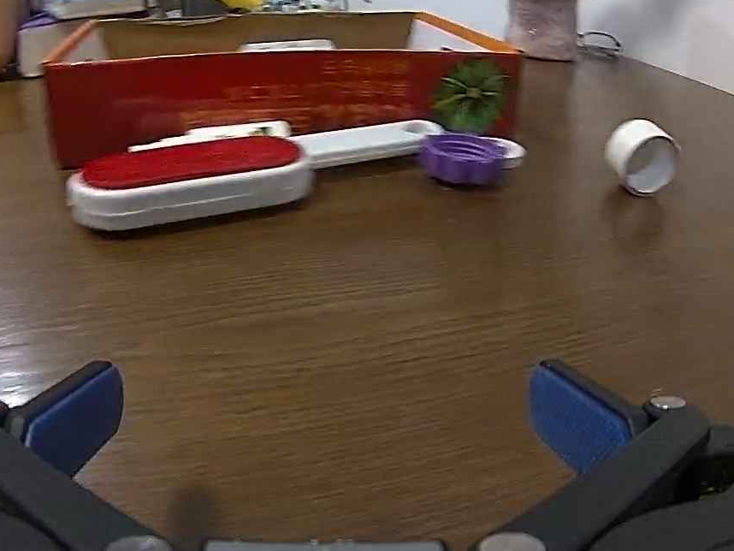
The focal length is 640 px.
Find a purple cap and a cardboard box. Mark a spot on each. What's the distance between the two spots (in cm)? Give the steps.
Purple cap: pixel (457, 157), depth ≈ 36.5 cm
Cardboard box: pixel (124, 84), depth ≈ 37.6 cm
Difference in the image plane ≈ 20.6 cm
Depth difference = 37.6 - 36.5 = 1.1 cm
Distance = √(difference in the image plane² + depth difference²) = √(20.6² + 1.1²) = 20.6 cm
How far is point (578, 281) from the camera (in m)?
0.276
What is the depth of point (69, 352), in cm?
22.1
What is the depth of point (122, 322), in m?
0.241
